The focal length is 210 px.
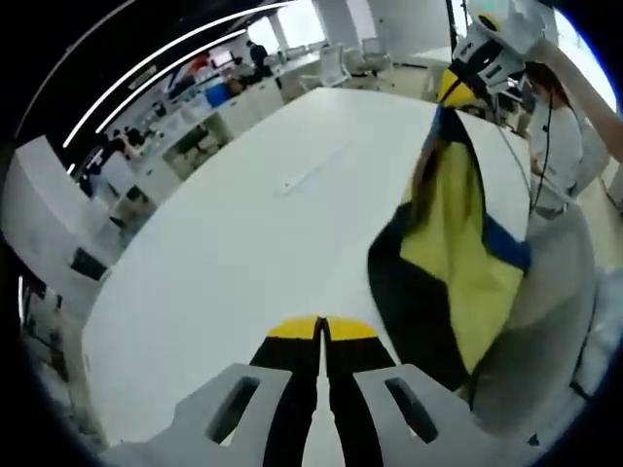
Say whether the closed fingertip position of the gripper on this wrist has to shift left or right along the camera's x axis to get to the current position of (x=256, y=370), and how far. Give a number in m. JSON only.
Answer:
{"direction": "left", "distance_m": 0.019}

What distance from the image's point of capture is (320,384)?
264 millimetres

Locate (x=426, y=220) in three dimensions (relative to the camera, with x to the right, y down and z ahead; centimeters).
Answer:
(17.0, -1.3, 29.8)

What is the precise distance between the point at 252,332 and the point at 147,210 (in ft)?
11.248

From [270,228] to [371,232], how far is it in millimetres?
238

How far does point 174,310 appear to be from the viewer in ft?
1.377

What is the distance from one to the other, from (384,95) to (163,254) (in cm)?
113.5

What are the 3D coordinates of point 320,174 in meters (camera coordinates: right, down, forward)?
(0.002, -0.148, 0.554)

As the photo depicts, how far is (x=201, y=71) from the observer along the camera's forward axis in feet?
12.932

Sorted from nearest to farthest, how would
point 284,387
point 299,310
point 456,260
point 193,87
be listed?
point 284,387
point 456,260
point 299,310
point 193,87

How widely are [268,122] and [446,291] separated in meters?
1.010

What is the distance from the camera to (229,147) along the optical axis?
87.5 cm

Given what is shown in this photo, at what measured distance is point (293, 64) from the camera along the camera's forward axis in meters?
2.289

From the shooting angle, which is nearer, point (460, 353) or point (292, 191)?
point (460, 353)

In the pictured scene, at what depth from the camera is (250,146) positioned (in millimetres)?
797

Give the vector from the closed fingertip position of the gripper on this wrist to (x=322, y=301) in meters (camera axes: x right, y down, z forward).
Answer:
(0.007, 0.079, 0.229)

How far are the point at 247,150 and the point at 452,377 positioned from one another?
37.46 inches

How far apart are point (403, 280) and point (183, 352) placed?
51.0 cm

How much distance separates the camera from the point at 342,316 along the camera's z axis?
32.7 centimetres

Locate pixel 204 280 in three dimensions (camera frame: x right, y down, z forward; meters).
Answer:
(-0.289, 0.131, 0.450)

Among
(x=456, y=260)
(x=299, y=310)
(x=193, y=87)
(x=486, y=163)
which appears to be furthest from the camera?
(x=193, y=87)

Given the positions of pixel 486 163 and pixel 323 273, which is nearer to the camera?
pixel 323 273

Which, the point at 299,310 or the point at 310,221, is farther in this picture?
the point at 310,221

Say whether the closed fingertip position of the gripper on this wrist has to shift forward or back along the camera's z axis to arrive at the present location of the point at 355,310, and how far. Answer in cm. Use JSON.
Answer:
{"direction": "forward", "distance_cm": 20.2}

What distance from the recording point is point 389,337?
11.08 inches

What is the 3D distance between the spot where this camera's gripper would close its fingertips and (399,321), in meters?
0.232

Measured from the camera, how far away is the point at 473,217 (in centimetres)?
28.1
